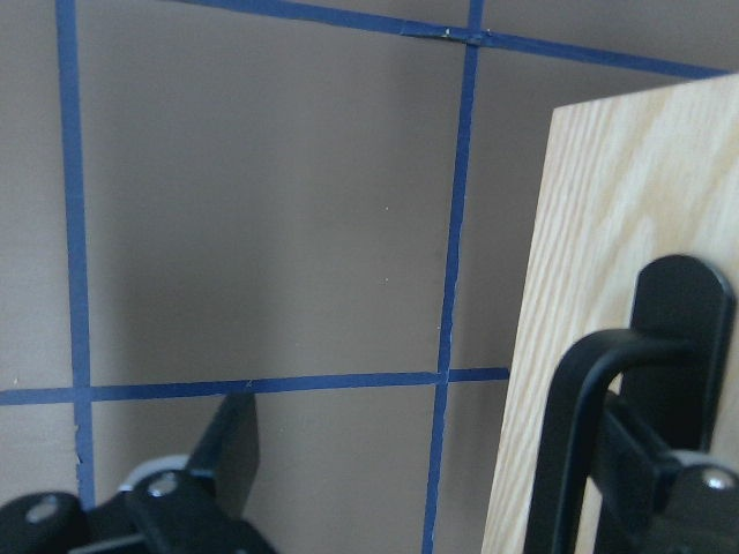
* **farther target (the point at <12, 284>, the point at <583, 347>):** the point at <12, 284>
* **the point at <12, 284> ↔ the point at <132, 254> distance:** 66 mm
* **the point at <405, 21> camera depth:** 337 mm
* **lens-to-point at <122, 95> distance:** 303 mm
